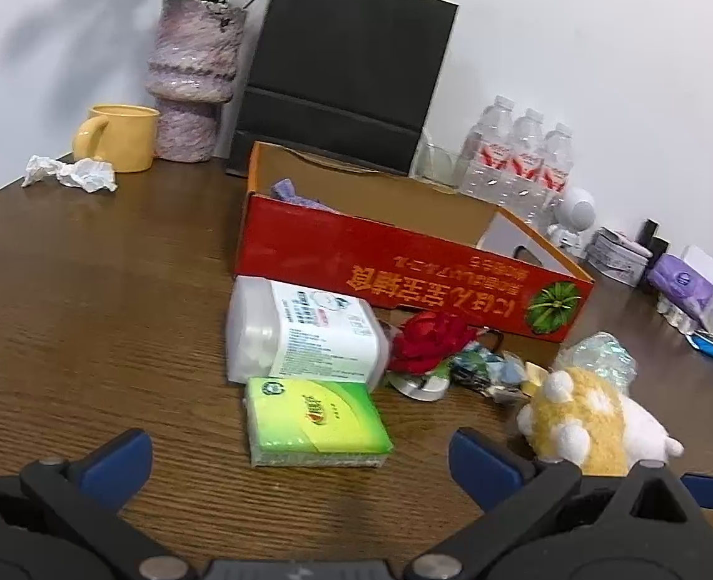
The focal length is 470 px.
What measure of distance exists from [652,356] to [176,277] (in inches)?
22.04

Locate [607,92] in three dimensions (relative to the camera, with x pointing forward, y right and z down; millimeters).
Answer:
(743, 487, -376)

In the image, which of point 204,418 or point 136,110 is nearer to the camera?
point 204,418

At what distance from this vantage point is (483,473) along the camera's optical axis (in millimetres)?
118

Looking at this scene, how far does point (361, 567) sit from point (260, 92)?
0.631 m

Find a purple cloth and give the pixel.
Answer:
(288,190)

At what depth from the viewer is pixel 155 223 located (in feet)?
1.363

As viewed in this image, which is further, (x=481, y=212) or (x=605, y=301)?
(x=605, y=301)

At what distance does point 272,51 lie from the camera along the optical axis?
1.872 ft

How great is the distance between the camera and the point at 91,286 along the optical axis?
292mm

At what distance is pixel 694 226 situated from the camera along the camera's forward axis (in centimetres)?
88.6

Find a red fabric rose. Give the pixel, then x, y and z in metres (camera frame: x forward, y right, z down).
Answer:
[429, 339], at (0.282, 0.045, 0.030)

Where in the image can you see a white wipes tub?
[304, 336]

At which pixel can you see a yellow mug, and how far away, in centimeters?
[119,139], 50.3 centimeters

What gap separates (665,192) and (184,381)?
3.333 ft

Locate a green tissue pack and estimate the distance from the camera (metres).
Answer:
[317,420], 0.215 metres

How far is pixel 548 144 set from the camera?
0.756 meters

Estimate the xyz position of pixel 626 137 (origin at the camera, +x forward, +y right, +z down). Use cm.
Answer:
(78.5, 54.3, -30.6)

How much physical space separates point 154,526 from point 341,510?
8.4cm

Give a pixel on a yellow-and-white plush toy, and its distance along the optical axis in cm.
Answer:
(585, 420), 22.9 cm

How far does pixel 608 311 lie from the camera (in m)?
0.619

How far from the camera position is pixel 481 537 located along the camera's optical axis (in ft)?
0.221

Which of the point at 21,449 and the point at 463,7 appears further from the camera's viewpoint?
the point at 463,7
